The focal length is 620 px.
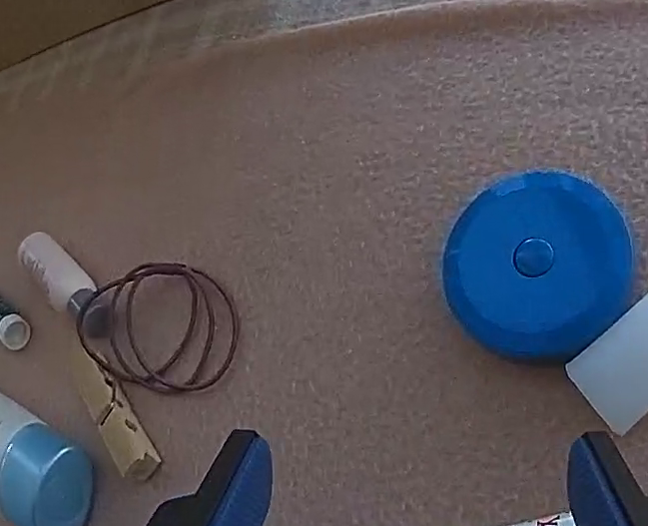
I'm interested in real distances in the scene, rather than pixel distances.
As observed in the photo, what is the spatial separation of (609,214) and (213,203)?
145 mm

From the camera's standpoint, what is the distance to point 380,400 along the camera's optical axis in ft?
0.550

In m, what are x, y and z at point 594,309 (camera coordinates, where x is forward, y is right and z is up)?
(0.133, 0.063, -0.011)

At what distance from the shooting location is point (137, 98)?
0.290 meters

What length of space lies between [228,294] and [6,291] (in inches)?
6.44

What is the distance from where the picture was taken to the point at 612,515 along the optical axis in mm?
82

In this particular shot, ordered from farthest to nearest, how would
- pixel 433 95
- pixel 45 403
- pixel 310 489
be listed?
pixel 45 403
pixel 433 95
pixel 310 489

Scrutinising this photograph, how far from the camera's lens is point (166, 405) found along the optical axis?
0.686 ft

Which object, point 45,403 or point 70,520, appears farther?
point 45,403

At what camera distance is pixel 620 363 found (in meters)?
0.127

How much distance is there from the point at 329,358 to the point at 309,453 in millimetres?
29

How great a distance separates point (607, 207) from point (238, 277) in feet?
0.404

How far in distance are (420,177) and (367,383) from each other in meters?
0.065

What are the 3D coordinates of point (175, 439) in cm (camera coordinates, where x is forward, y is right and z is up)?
(20.2, -5.2, -6.0)

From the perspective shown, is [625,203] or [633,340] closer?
[633,340]

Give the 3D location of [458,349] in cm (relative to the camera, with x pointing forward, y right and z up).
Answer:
(16.1, 3.6, -2.3)

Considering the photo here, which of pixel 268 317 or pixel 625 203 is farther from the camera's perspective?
pixel 268 317

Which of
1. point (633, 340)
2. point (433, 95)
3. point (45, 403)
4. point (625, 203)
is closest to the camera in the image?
point (633, 340)

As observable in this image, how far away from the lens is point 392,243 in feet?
0.600

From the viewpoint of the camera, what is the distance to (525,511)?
137mm

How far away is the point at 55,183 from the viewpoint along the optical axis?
0.305 metres

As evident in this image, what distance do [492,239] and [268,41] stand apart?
14.2cm

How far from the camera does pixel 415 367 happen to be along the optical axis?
0.166 metres
